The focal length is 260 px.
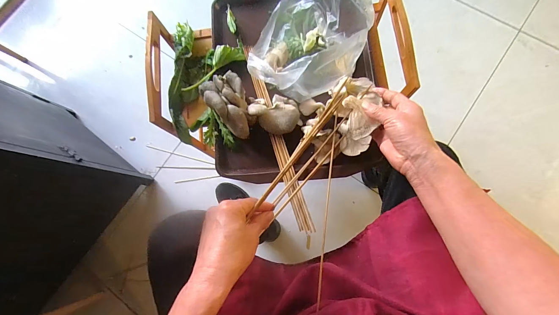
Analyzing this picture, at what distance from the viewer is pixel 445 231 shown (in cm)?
31.2

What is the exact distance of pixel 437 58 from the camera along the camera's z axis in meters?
0.980

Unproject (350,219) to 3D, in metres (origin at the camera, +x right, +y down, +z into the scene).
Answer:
(0.241, 0.211, 0.895)

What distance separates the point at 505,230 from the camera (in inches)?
10.68

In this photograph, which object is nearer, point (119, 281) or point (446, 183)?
point (446, 183)

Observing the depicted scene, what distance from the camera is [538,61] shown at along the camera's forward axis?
0.958 metres

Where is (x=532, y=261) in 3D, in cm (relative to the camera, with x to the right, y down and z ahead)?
(24.1, 9.9, 25.2)

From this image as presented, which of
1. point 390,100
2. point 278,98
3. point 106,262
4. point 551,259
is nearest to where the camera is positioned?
point 551,259

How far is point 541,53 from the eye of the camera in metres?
0.962

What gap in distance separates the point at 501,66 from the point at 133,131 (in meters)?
1.391

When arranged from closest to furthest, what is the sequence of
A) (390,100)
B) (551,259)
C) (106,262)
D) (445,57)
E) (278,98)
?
(551,259) < (390,100) < (278,98) < (106,262) < (445,57)

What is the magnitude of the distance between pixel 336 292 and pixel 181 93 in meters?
0.472

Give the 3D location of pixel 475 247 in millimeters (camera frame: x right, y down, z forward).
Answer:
(208, 95, 281)

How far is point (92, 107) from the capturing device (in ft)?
3.471

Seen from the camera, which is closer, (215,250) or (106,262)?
(215,250)

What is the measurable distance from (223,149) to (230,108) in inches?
3.57

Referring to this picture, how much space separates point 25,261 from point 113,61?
74.2 cm

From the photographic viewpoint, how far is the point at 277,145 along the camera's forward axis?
1.633 ft

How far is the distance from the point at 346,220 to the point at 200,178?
547 mm

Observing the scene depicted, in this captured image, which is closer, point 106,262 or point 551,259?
point 551,259

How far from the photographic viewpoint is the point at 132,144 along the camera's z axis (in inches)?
39.37

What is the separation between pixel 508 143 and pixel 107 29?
1.540m

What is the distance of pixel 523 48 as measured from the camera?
38.06 inches
